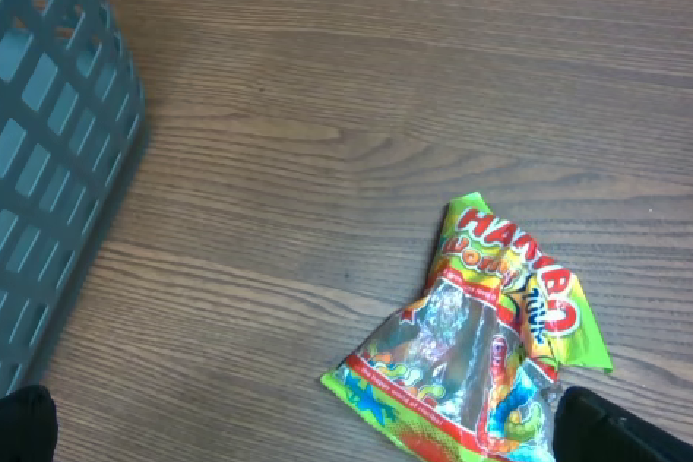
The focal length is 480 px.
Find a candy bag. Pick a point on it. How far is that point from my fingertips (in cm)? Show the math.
Where the fingertips would meet: pixel (293, 414), depth ~ 9.5 cm
Candy bag: pixel (448, 377), depth ~ 26.5 cm
Forward = object depth - fingertip depth = 26.5 - 9.5 = 17.0 cm
Right of the fingertips ~ 8.5 cm
Down from the fingertips ~ 4.0 cm
Total distance = sqrt(forward**2 + right**2 + down**2) = sqrt(17.0**2 + 8.5**2 + 4.0**2) = 19.4 cm
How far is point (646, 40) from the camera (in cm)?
36.2
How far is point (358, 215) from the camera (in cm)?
34.0
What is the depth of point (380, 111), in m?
0.36
